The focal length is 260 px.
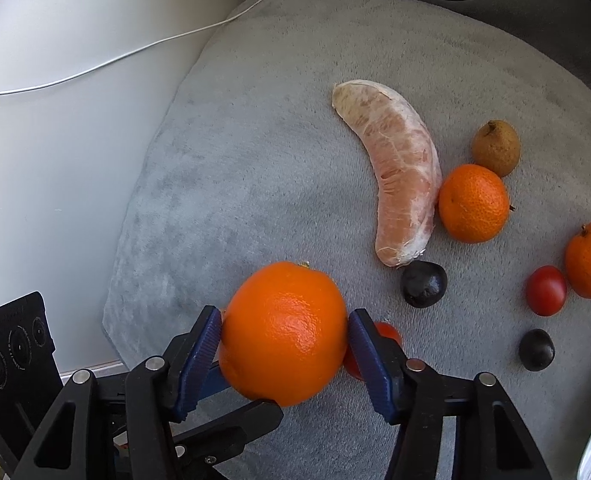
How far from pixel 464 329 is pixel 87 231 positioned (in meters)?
0.347

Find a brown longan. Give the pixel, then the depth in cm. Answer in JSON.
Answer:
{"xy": [497, 147], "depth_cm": 9.1}

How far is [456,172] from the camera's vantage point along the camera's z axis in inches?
3.97

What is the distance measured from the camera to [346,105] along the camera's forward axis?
13.7 centimetres

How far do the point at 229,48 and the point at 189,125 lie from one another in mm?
86

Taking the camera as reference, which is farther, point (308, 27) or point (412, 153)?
point (308, 27)

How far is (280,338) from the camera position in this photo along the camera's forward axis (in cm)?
9.8

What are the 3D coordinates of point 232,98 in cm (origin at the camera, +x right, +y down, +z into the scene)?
(-5.0, -11.5, 18.8)

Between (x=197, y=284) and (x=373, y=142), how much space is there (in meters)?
0.158

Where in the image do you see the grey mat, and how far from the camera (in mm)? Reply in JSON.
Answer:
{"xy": [264, 155], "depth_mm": 172}

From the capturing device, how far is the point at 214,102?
0.197 m

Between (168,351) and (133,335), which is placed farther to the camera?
(133,335)

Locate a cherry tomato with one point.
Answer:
[546, 290]

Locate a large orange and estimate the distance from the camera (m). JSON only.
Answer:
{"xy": [285, 333], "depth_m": 0.099}

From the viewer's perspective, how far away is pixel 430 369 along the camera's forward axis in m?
0.070

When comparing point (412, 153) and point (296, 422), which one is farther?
point (296, 422)

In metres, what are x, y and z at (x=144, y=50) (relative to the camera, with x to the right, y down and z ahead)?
(-0.142, -0.185, 0.174)

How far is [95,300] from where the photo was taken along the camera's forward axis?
27.6 cm

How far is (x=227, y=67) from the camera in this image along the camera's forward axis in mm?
194

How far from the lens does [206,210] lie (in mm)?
191

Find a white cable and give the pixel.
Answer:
(66,79)

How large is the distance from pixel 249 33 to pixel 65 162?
21.5 centimetres

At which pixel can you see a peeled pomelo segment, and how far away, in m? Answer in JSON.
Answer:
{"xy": [398, 172], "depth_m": 0.119}
